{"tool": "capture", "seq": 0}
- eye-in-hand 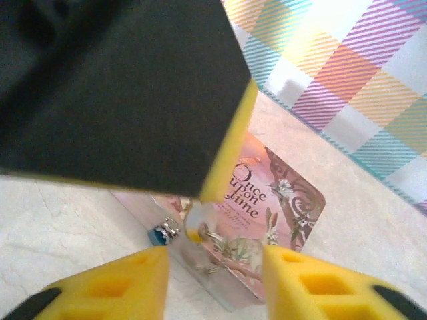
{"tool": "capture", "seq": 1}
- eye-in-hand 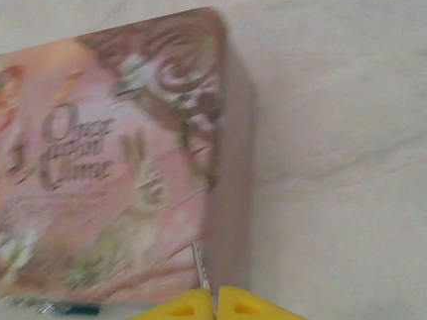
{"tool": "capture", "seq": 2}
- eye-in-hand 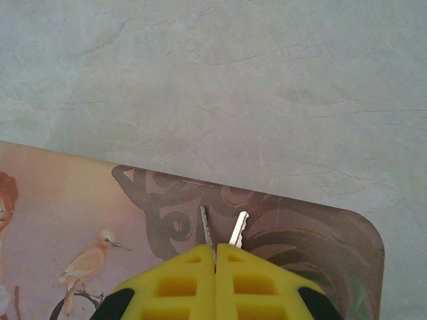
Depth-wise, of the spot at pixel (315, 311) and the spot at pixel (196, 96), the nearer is the spot at pixel (315, 311).
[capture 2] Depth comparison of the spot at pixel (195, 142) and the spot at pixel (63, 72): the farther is the spot at pixel (63, 72).
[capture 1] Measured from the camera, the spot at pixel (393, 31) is 0.282 m away.
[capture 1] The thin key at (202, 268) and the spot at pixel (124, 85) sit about 0.125 m from each other.
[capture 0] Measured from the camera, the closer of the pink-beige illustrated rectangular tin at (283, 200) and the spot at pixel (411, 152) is the pink-beige illustrated rectangular tin at (283, 200).
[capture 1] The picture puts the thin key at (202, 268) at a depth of 0.186 m.
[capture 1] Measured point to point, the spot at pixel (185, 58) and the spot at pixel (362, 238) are 0.155 m apart.
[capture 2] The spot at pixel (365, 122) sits 0.182 m from the camera.
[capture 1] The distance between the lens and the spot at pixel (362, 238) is 0.242 m.
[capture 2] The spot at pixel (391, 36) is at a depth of 0.191 m.
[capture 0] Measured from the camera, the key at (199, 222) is 0.274 m away.
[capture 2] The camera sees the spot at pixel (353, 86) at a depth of 0.189 m.
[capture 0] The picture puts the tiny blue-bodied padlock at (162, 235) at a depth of 0.292 m.
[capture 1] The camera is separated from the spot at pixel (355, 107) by 0.273 m.
